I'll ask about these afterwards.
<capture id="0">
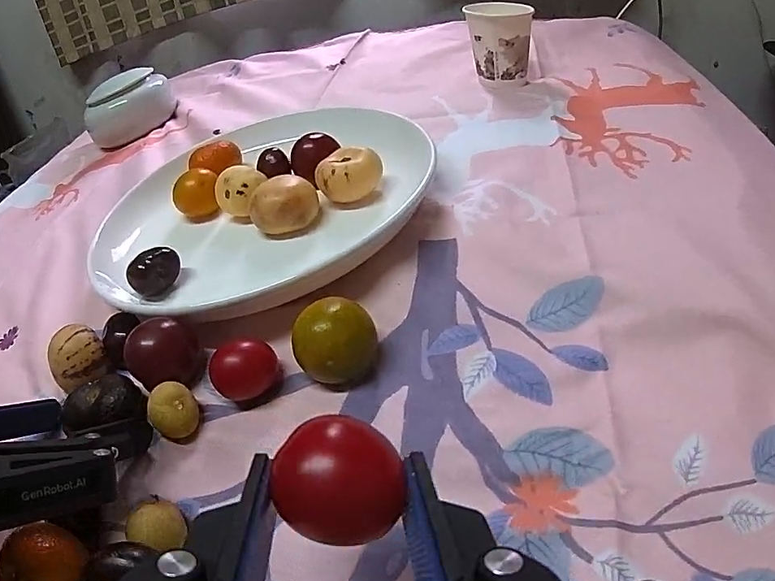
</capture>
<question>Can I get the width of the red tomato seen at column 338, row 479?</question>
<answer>1.3 inches.</answer>
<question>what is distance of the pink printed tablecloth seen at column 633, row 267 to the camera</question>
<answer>9.1 inches.</answer>
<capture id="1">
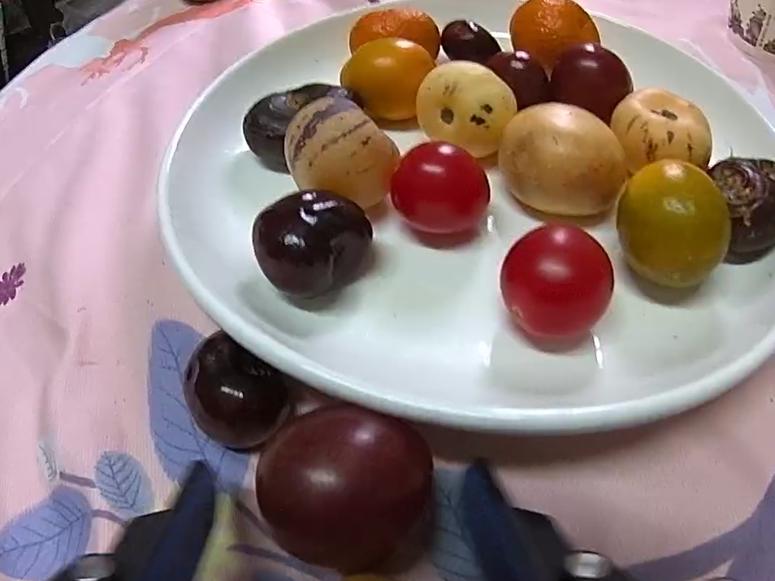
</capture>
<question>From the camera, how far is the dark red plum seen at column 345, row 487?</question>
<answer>3.8 inches.</answer>
